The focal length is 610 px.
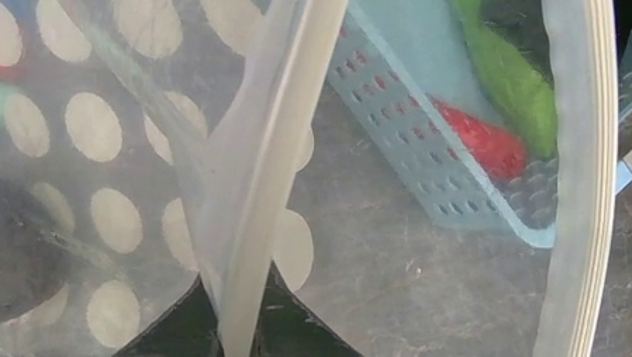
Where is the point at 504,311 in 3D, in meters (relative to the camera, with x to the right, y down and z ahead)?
(0.107, 0.076, 0.362)

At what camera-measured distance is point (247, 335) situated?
3.51 inches

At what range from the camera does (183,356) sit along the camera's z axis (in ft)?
0.26

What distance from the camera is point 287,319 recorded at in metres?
0.10

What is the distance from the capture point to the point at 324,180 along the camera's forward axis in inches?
13.17

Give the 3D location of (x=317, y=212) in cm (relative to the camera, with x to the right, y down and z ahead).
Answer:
(0.0, 1.9, 33.1)

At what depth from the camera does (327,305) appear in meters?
0.33

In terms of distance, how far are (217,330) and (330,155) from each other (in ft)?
0.82

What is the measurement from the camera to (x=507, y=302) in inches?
14.29

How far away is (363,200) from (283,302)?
0.785 ft

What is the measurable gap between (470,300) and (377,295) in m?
0.06

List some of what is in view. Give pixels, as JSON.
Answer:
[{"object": "zipper", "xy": [582, 121]}]

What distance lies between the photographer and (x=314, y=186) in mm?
332

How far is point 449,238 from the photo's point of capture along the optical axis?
13.99 inches
